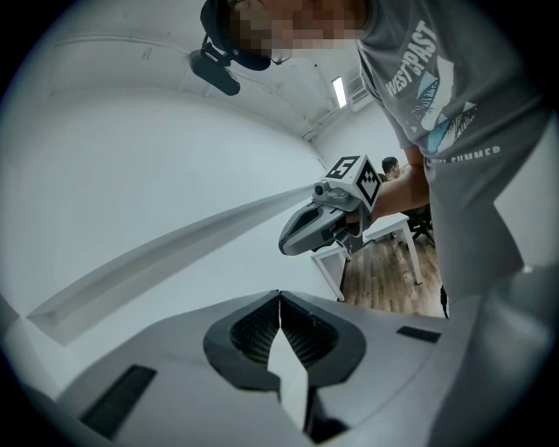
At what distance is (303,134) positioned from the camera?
3.439 m

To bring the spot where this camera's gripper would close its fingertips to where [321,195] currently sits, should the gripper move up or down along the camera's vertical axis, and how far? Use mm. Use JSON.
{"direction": "up", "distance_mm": 104}

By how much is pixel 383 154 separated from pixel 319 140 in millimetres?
2042

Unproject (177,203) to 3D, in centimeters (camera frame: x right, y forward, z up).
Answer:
(-47.8, 52.5, 9.5)

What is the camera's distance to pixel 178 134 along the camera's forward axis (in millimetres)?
678

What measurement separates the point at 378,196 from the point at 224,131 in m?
1.389

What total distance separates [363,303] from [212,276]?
144.7 cm

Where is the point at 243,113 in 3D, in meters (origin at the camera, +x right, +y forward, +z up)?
(-0.544, 1.585, 1.660)

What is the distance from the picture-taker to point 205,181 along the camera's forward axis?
69.4 centimetres

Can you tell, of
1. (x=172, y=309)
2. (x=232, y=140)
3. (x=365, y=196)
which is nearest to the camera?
(x=365, y=196)

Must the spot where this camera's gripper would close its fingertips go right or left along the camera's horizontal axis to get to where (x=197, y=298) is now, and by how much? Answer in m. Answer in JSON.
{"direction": "left", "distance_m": 0.409}

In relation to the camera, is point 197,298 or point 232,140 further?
point 232,140

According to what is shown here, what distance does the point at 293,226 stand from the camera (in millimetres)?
220

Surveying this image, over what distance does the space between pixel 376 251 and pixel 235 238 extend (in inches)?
79.90

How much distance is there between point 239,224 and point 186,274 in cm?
46.9

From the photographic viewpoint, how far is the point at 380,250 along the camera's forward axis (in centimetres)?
170.6

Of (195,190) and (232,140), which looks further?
(232,140)

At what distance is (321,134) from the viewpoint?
3.754m

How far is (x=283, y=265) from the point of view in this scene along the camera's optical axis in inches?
40.40

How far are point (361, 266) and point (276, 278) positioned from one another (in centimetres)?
142.3

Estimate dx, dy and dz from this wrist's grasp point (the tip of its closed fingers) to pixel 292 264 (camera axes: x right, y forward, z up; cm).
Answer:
(9.8, 98.9, -29.8)

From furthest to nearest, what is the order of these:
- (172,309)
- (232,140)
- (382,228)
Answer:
(232,140) → (382,228) → (172,309)

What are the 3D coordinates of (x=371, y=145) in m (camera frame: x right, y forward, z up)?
(2.605, 2.968, 2.241)

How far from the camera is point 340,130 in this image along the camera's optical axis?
3379mm

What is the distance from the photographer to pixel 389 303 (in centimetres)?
92.0

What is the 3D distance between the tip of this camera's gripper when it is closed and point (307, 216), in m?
0.145

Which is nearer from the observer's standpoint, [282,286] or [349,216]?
[349,216]
